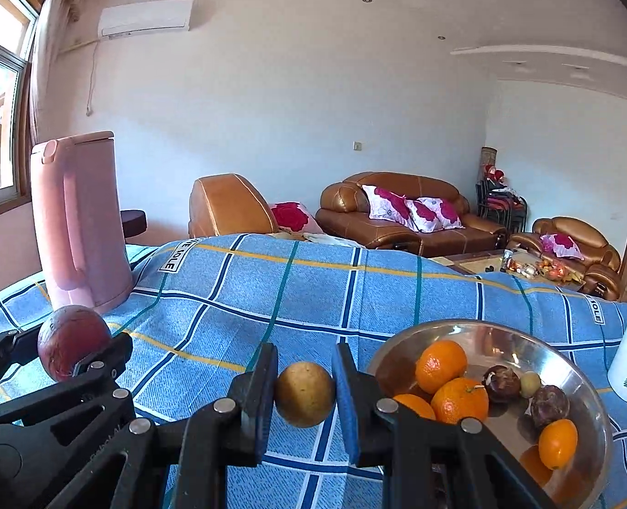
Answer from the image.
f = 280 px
Find the distance between the spot at pixel (540, 342) and the camera. I need it in m. Roughly is fine.
Answer: 0.2
Looking at this photo, what's the depth of the smaller round fruit seen at (305, 393) in m? Roughly is fine.
Answer: 0.1
Tell me how far into the scene the spot at pixel (432, 237) sits, measured from the camera. I need it in m. Roughly is fine.
Answer: 2.3
Identify the one closer to the camera: the bowl seen at (482, 330) or the spot at pixel (489, 376).
Answer: spot at pixel (489, 376)
is the camera less than 4 meters away from the spot at pixel (408, 184)
Answer: Yes
Could you tell me how far apart the bowl seen at (482, 330) and the spot at pixel (432, 237) really are in m? Roughly is fine.
Answer: 2.2
Not the pixel distance, the real one: how far is the spot at pixel (408, 184) from the smaller round fruit seen at (305, 393) in m? Roughly is fine.
Answer: 3.1
